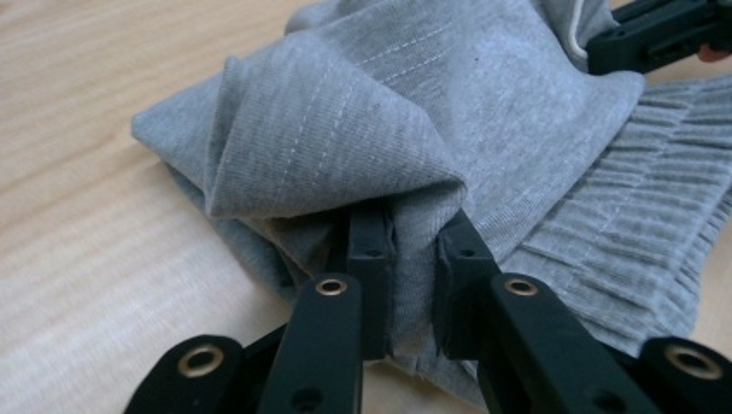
<question>Which is nearer in depth, the grey garment near 389,130 or pixel 392,390?</question>
<answer>the grey garment near 389,130</answer>
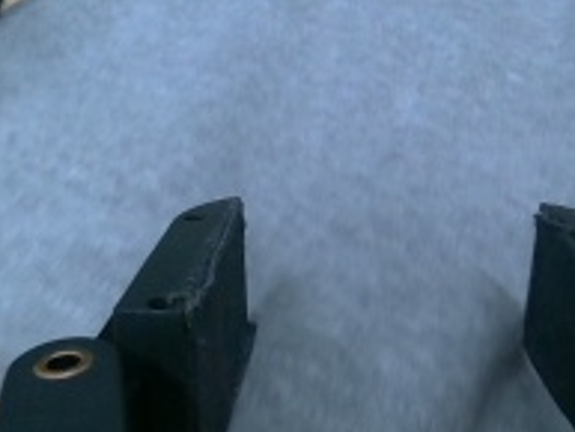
<question>Which is nearer in depth, the cloth near 376,129 or pixel 543,335?</question>
<answer>pixel 543,335</answer>
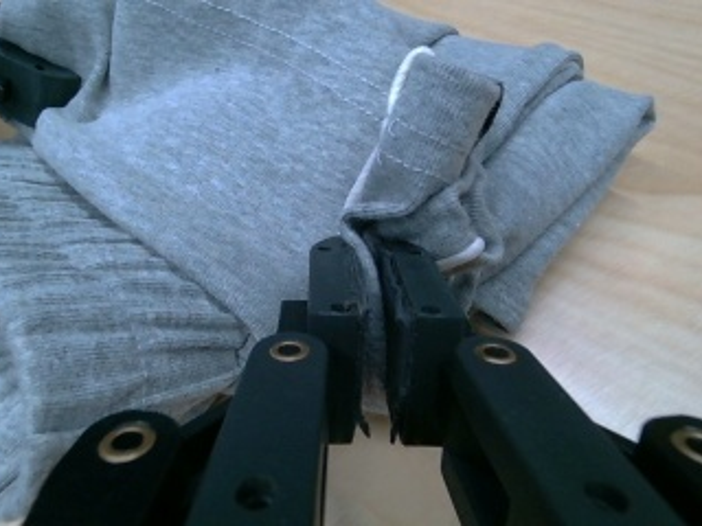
<question>Which is nearer in depth, the white drawstring near 477,246 or pixel 51,25?</question>
<answer>the white drawstring near 477,246</answer>
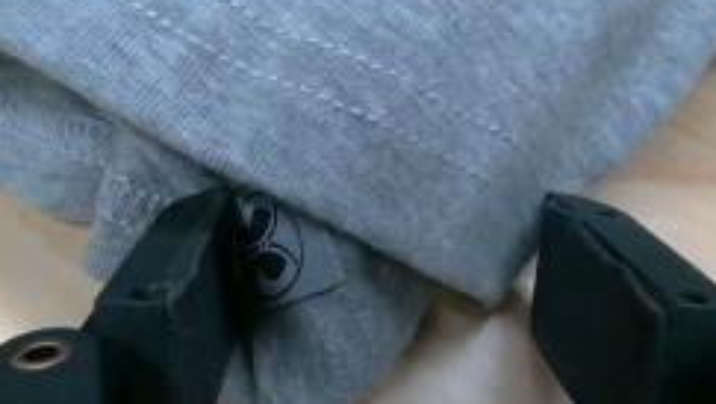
<question>Which is nearer in depth, pixel 81,160 or pixel 25,346?</question>
<answer>pixel 25,346</answer>
